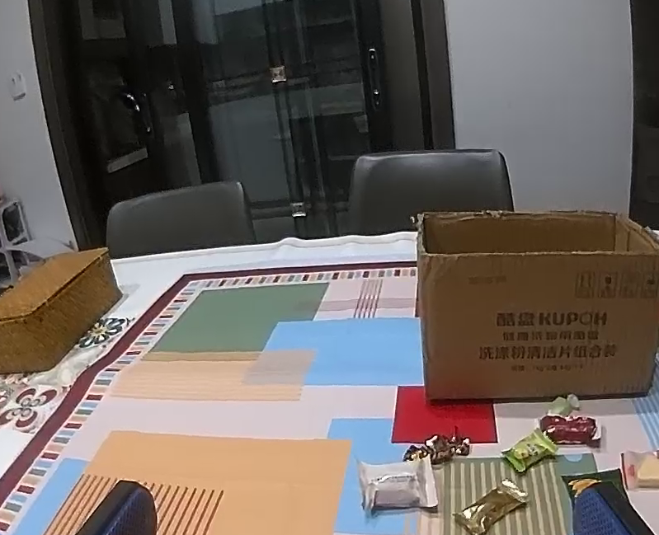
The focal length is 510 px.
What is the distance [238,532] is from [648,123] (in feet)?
12.639

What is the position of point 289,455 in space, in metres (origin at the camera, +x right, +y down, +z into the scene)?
(-0.038, 0.169, 0.437)

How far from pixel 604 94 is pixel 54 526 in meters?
1.693

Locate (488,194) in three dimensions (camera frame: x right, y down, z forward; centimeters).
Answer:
(36.1, -17.3, 111.9)

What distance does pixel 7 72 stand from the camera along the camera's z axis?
5.839ft

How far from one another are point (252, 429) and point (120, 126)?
215.7 centimetres

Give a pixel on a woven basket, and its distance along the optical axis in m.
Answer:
(45, 307), 0.668 m

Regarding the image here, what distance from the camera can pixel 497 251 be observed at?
55.0 cm

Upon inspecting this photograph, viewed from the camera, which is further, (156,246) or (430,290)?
(156,246)

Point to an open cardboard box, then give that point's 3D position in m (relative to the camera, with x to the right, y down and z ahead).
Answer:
(543,307), at (0.186, 0.032, 0.414)

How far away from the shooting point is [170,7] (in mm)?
1701

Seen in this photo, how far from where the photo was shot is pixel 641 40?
9.930 ft

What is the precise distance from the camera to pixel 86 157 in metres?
2.020

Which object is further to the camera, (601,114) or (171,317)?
(601,114)

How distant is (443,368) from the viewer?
45.6 cm

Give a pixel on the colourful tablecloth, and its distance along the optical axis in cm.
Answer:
[206,504], 39.2 cm

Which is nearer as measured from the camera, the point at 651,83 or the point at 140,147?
the point at 140,147

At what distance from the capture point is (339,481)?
1.311 feet

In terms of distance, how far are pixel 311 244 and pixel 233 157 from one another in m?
1.041

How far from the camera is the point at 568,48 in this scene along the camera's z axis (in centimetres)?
134.4
